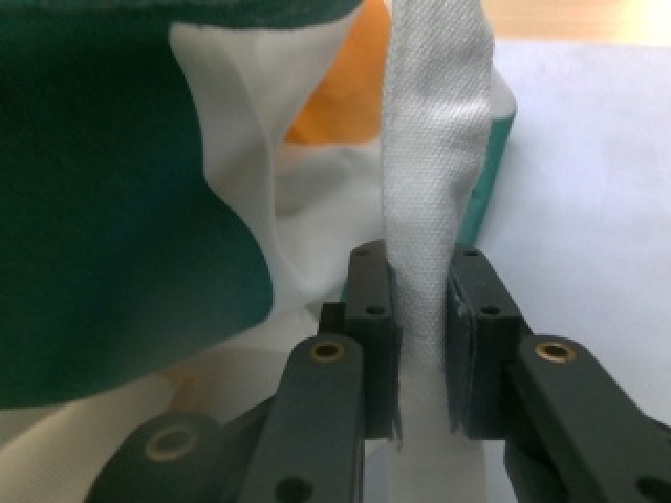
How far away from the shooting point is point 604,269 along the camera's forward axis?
6.97 inches

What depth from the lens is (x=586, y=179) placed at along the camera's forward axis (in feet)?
0.676

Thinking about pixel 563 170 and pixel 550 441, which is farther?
pixel 563 170

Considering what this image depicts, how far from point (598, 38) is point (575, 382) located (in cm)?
32.8

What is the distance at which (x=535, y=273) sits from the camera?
18.5cm

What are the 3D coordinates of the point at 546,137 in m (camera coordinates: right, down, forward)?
(0.110, -0.060, 0.229)

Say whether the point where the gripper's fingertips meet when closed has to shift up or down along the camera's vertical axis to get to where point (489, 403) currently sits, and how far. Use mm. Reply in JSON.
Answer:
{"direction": "down", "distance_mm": 20}

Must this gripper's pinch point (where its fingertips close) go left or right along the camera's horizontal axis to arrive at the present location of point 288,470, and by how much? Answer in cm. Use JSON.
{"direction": "left", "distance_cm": 2.3}

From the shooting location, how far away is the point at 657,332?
0.515 ft

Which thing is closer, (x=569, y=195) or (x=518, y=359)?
(x=518, y=359)

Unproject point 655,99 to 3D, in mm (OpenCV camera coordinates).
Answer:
(167, -79, 223)

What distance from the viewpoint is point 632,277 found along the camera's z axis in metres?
0.172

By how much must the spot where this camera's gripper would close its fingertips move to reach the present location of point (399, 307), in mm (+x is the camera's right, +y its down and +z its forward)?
(-5, 5, -19)

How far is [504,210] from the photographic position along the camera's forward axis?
0.209 m

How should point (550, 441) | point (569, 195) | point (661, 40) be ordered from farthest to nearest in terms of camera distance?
point (661, 40), point (569, 195), point (550, 441)

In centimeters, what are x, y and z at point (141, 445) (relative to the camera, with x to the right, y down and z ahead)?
(-2.4, 2.4, 5.8)

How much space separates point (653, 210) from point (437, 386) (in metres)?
0.158

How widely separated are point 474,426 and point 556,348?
0.81 inches

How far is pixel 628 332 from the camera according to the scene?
0.160 m

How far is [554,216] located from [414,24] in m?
0.157

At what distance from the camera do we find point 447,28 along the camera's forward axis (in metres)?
0.069

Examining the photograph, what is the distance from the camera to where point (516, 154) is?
0.228m

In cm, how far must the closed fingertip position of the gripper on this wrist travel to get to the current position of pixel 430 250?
2.5

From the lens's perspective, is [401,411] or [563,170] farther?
[563,170]

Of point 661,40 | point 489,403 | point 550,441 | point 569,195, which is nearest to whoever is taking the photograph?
point 550,441

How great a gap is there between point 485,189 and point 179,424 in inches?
6.99

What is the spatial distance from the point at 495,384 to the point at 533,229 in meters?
0.141
